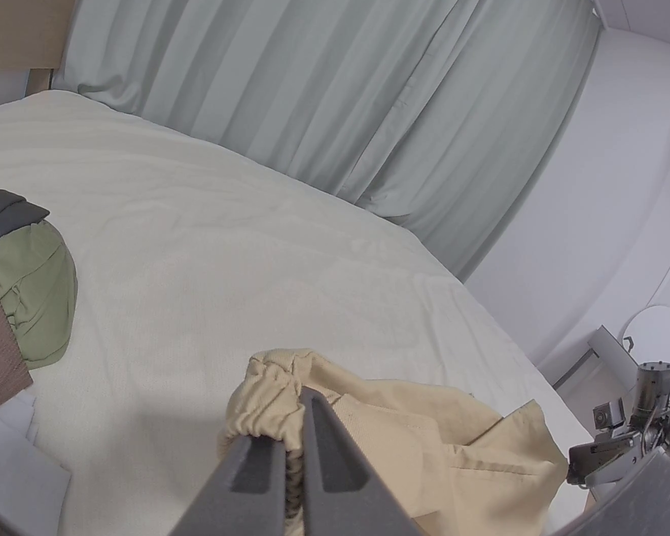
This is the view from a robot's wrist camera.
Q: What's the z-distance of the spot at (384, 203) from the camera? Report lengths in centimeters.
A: I'd say 143 centimeters.
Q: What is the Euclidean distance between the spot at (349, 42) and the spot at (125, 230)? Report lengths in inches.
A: It's about 44 inches.
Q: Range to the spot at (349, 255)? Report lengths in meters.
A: 0.69 meters or so.
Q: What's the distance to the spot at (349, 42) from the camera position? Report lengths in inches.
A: 34 inches from the camera.
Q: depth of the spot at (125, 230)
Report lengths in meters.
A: Around 0.29 meters.
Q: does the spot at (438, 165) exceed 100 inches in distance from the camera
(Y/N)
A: N.
